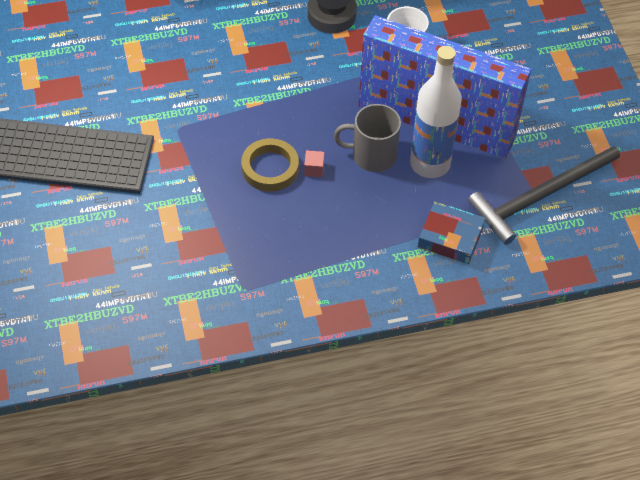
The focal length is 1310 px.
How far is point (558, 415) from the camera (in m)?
2.851
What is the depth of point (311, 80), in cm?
256.1
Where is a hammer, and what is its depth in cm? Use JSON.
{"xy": [536, 194], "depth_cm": 238.6}
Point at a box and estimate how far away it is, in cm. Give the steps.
Location: (451, 232)
Edge pixels: (425, 223), (477, 241)
Size in pixels = √((477 - 425)² + (241 - 223)²) = 55 px
Physical size ≈ 9.7 cm
Depth = focal length · physical size / size in pixels = 1310 · 9.7 / 55 = 231.0 cm
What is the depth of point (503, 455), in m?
2.795
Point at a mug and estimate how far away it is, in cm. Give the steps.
Location: (373, 127)
Edge pixels: (353, 157), (397, 115)
Size in pixels = √((397 - 353)² + (157 - 115)²) = 61 px
Physical size ≈ 11.2 cm
Depth = focal length · physical size / size in pixels = 1310 · 11.2 / 61 = 240.5 cm
